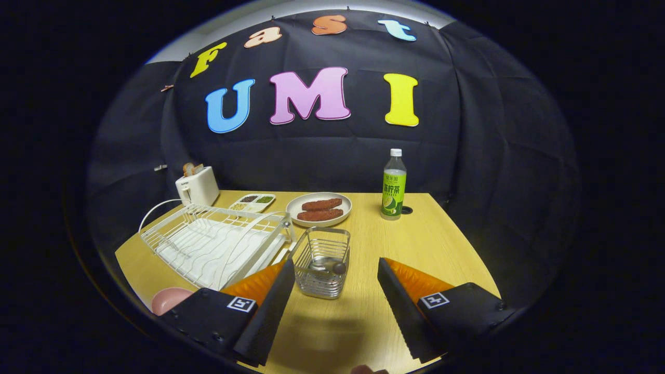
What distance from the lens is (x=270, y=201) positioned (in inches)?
21.99

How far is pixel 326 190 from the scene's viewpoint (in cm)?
73.7

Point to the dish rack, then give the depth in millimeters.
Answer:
[215, 243], 334 millimeters

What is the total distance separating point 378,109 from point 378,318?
2.444 ft

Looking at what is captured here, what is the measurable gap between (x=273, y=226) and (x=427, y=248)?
0.382m

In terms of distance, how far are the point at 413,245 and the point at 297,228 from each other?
0.940 feet

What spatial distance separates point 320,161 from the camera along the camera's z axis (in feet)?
2.258

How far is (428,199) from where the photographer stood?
1.755 ft

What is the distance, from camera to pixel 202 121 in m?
0.599

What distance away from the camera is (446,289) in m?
0.073

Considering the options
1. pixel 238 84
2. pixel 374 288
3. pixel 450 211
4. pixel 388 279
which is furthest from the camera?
pixel 450 211

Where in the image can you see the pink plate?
[171, 299]

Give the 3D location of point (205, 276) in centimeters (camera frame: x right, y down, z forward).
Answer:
(-26.8, 19.4, 22.6)

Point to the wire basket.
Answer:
[321, 262]

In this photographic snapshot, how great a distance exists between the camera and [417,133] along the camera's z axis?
635 mm

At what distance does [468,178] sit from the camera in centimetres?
62.6

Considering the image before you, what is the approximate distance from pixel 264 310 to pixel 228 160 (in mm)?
832

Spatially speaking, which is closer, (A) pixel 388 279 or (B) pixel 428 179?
(A) pixel 388 279

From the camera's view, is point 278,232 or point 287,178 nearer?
point 278,232

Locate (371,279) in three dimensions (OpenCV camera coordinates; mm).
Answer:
(60, 172, 257)
